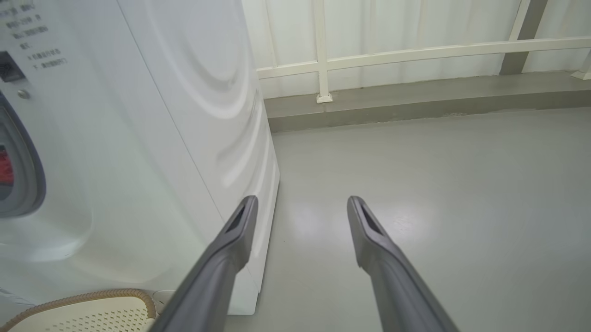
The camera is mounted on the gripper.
Operator: How far into the scene is the surface at (355, 121), counting from the camera (inches)? Answer in a sentence.
Robot: The surface at (355, 121) sits 40.1 inches from the camera.
Operator: Distance of the surface at (100, 133) from the lens (inches)? Answer in a sentence.
Robot: From the viewpoint of this photo, the surface at (100, 133) is 7.2 inches away.
Operator: Which lies at the greater depth: the surface at (517, 195) or the surface at (126, 141)? Answer in a sentence.
Robot: From the camera's viewpoint, the farther of the surface at (517, 195) and the surface at (126, 141) is the surface at (517, 195).
